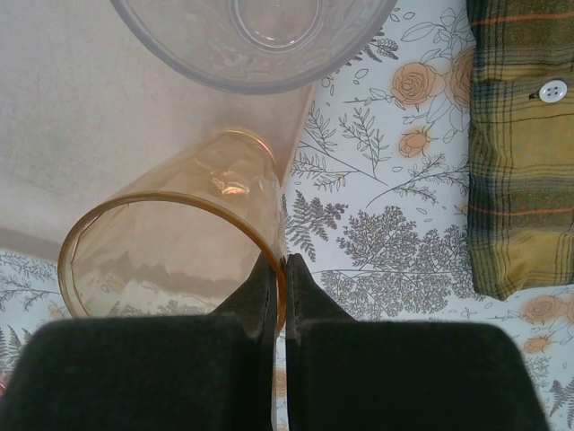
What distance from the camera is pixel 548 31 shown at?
186 mm

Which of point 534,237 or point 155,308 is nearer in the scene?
point 155,308

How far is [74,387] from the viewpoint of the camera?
0.031 metres

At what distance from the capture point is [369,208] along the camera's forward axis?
264mm

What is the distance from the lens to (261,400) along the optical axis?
0.206 feet

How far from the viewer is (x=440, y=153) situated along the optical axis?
0.245 metres

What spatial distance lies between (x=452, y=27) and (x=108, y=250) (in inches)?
9.04

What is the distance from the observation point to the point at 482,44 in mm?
197

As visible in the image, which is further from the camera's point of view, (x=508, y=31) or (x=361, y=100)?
(x=361, y=100)

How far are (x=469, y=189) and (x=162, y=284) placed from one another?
0.209 metres

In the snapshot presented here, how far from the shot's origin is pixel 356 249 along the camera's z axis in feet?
0.912

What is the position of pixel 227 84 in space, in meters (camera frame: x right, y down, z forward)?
(-0.017, -0.037, 0.100)

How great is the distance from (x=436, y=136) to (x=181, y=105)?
17.4 centimetres

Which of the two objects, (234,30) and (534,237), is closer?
(234,30)

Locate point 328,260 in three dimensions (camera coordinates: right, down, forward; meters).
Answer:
(0.032, 0.037, 0.283)

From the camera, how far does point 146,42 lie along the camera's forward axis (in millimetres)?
95

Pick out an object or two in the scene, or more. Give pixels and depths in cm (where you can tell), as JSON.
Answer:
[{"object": "amber glass", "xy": [171, 243]}, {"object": "plaid cloth", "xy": [520, 180], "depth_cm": 21.9}]

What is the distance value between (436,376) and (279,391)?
62 millimetres
